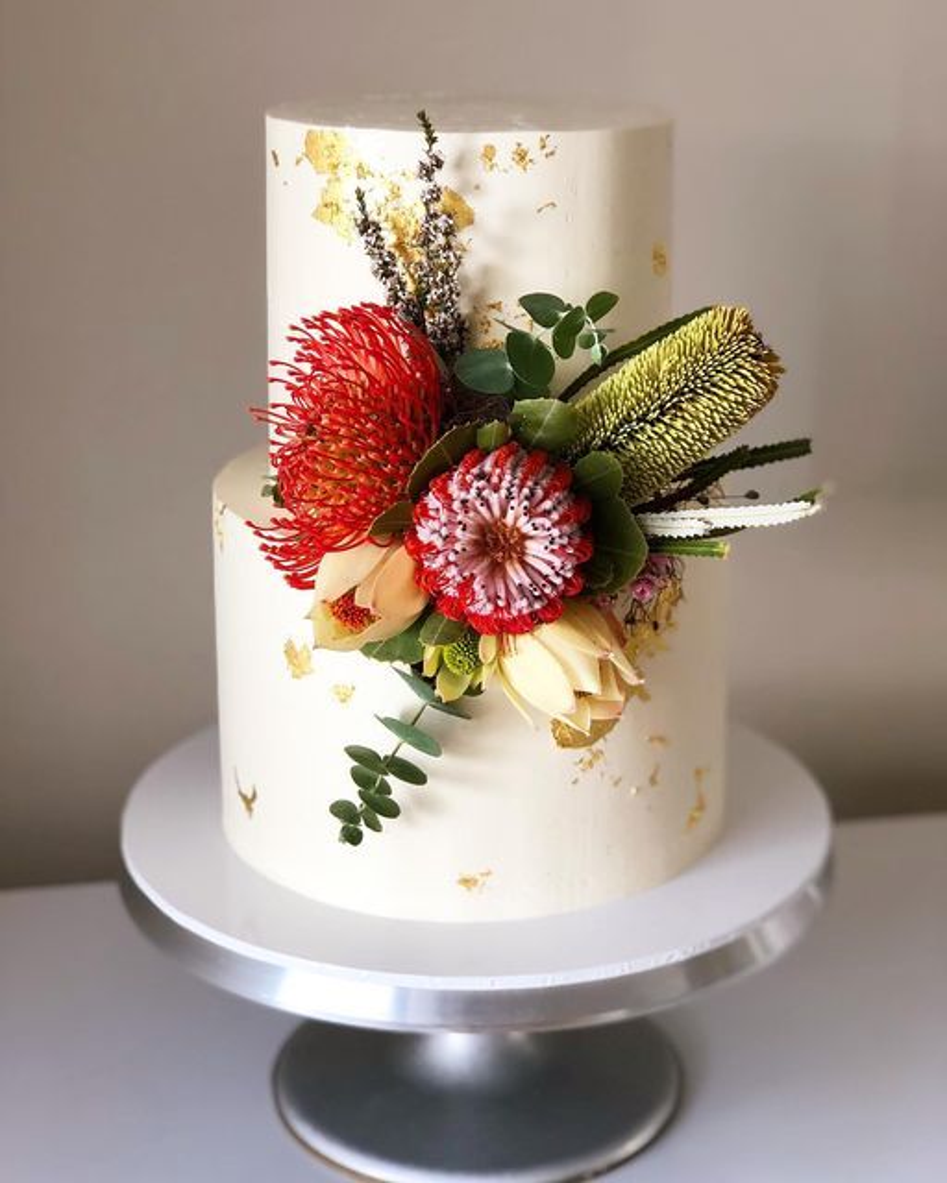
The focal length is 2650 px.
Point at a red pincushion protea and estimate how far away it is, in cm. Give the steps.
Position in the image: (346, 429)
Endpoints: (295, 585), (387, 311)
Span in the image = sqrt((387 - 295)^2 + (585 - 311)^2) = 289 px
Real span ≈ 11.2 cm
Distance = focal length * real span / span in the image = 2650 * 11.2 / 289 = 102.7 cm
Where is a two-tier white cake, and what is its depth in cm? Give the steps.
Position in the image: (330, 697)
Endpoints: (457, 104), (463, 919)
Span in the image = sqrt((463 - 457)^2 + (919 - 104)^2) = 815 px
Real span ≈ 33.9 cm
Distance = focal length * real span / span in the image = 2650 * 33.9 / 815 = 110.2 cm
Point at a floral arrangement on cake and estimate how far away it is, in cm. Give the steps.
Position in the image: (502, 490)
Endpoints: (335, 817), (707, 307)
Span in the image = sqrt((707 - 335)^2 + (817 - 307)^2) = 631 px
Real span ≈ 24.4 cm
Distance = focal length * real span / span in the image = 2650 * 24.4 / 631 = 102.5 cm
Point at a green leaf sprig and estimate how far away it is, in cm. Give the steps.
Position in the image: (389, 766)
Endpoints: (341, 841), (435, 692)
Span in the image = sqrt((435 - 341)^2 + (841 - 692)^2) = 176 px
Real span ≈ 7.2 cm
Distance = focal length * real span / span in the image = 2650 * 7.2 / 176 = 108.4 cm
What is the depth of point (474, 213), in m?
1.048
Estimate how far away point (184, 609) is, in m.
1.396
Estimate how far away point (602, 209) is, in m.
1.063
